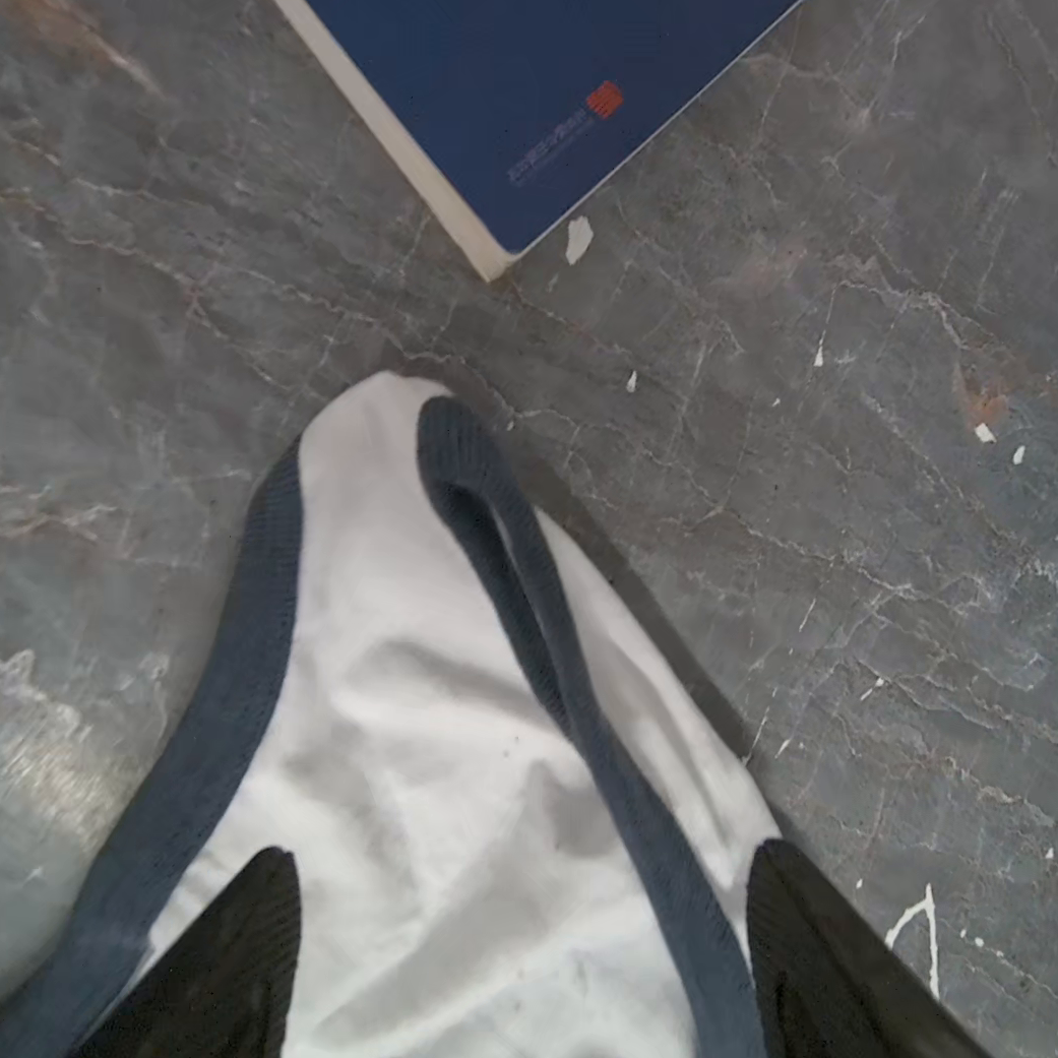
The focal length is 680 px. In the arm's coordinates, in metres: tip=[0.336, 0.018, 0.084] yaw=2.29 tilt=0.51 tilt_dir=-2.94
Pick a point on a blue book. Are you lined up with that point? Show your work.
Blue book: at (555, 54)
Where the gripper would land: (446, 737)
Offset right in the picture ≈ 0.023 m
Offset up in the picture ≈ 0.141 m
Picture right, in the arm's axes = (cos(yaw), sin(yaw)) = (cos(2.29), sin(2.29)) = (-0.659, 0.752)
Picture up, in the arm's axes = (-sin(yaw), cos(yaw)) = (-0.752, -0.659)
Move = offset right * picture right + offset up * picture up = 0.023 * (-0.659, 0.752) + 0.141 * (-0.752, -0.659) = (-0.121, -0.076) m
Goal = tip + move = (0.336, 0.018) + (-0.121, -0.076) = (0.215, -0.058) m
Distance to move = sqrt((-0.121)^2 + (-0.076)^2) = 0.143 m
Lined up (within 0.02 m)? 0.143 >= 0.02, so no
